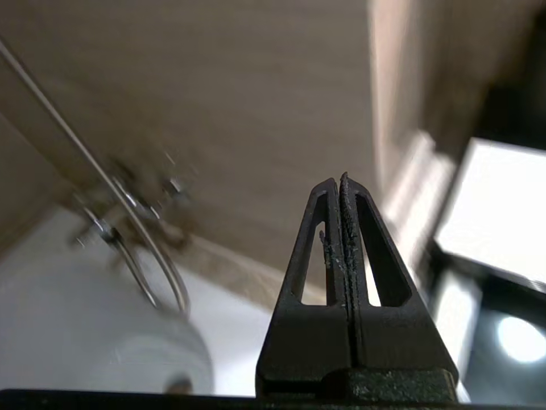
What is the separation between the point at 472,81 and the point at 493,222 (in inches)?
8.91

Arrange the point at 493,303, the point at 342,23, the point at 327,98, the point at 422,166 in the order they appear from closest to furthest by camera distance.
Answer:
the point at 342,23, the point at 327,98, the point at 493,303, the point at 422,166

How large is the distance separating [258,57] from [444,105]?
11.29 inches

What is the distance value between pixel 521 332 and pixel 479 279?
0.201 feet

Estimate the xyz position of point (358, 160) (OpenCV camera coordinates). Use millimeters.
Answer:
(78, -40, 330)

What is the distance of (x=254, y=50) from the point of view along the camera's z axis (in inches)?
11.12

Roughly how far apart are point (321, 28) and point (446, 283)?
10.21 inches

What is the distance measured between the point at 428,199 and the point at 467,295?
10.8 centimetres

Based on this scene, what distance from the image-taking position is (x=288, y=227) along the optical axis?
0.516 m

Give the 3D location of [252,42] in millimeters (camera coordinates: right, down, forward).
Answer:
(-14, -119, 278)

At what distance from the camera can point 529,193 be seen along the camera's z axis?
0.324 m

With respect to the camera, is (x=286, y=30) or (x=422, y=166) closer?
(x=286, y=30)

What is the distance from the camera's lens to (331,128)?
12.34 inches

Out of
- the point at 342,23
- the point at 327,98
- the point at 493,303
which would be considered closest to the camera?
the point at 342,23

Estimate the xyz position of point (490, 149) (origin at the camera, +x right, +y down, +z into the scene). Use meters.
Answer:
(0.226, -0.058, 0.366)

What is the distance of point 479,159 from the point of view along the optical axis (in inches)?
14.27

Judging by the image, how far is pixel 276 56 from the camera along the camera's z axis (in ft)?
0.910

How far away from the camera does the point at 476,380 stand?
1.074ft

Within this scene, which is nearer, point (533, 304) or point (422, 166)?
point (533, 304)

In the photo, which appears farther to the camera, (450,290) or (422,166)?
(422,166)

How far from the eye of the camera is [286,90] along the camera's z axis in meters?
0.301

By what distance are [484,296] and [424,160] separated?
16.2 cm

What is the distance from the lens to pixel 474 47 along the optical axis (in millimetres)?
422
